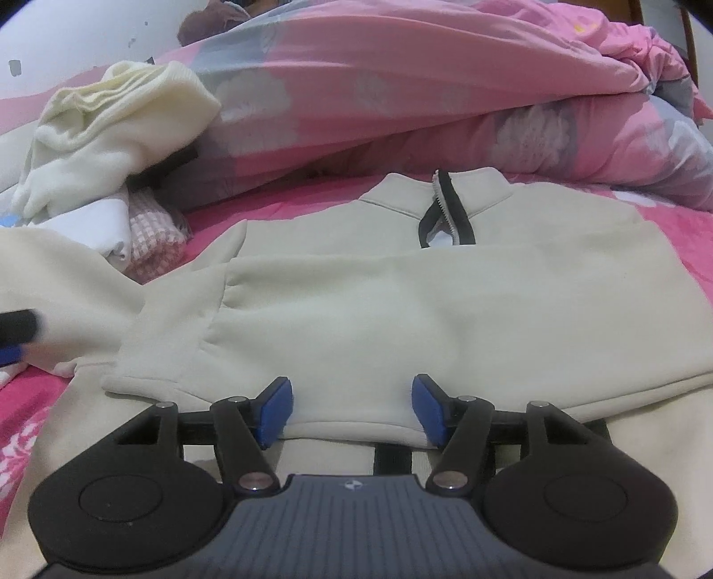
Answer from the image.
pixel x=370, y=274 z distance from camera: 8.8 inches
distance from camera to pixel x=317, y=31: 10.8 inches
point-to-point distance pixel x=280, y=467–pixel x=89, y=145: 15.2 inches
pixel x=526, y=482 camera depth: 2.1 inches
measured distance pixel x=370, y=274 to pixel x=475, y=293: 2.8 inches
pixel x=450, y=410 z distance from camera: 3.8 inches
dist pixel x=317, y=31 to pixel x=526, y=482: 16.1 inches
